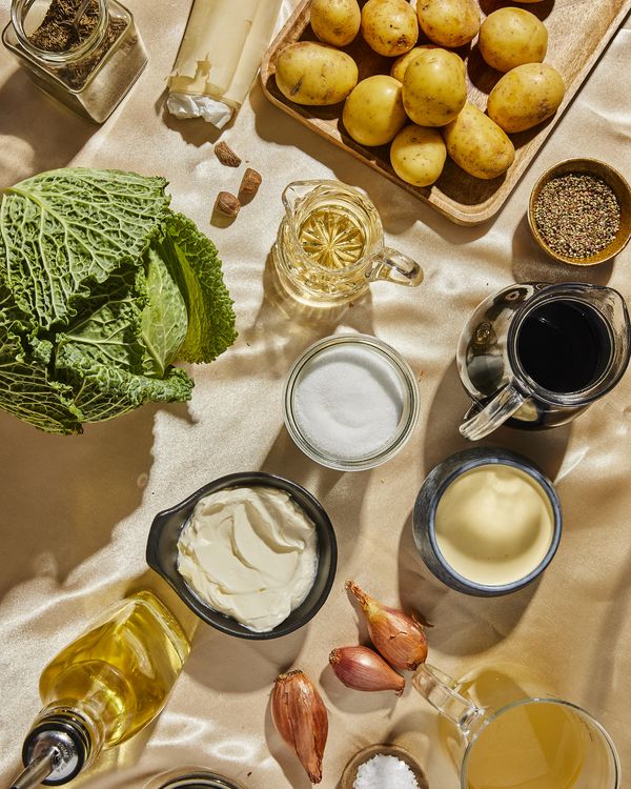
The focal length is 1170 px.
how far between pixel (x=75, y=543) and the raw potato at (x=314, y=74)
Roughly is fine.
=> Around 16 in, point to point.
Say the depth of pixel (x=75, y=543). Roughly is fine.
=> It's 37 in away.
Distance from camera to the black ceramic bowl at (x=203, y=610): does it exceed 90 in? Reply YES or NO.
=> NO
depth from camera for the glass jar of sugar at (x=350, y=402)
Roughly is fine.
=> Around 36 in.
